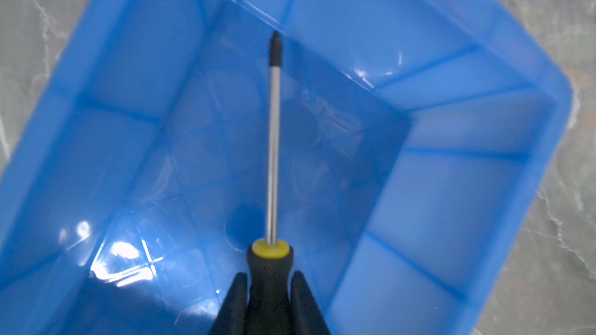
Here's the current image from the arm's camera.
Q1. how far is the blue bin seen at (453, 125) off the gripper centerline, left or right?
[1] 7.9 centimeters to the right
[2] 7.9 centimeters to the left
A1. 1

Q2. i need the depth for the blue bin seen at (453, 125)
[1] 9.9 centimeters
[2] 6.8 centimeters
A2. 1

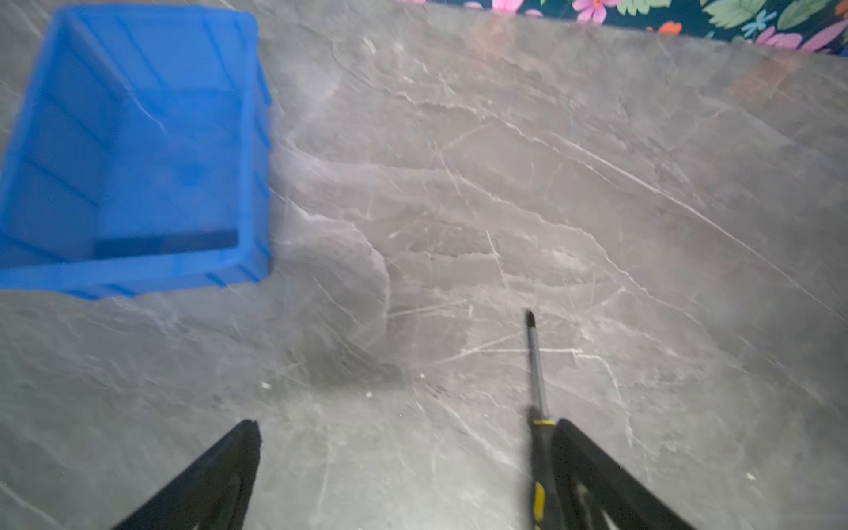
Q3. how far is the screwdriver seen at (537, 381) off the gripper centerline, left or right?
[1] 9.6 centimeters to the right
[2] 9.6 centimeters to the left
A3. 1

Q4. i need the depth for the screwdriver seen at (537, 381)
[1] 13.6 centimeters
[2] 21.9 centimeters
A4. 2

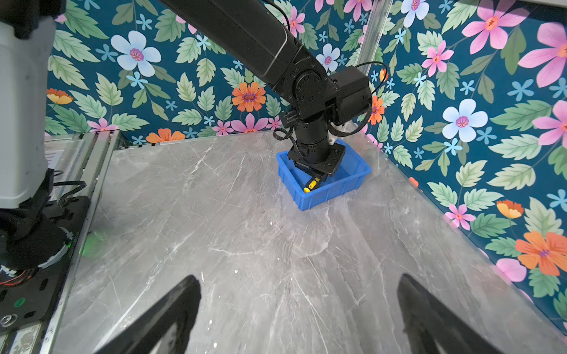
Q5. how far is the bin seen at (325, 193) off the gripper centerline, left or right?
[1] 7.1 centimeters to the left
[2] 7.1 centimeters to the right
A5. 2

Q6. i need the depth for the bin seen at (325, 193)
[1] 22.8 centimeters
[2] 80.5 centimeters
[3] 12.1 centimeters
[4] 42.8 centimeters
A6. 4

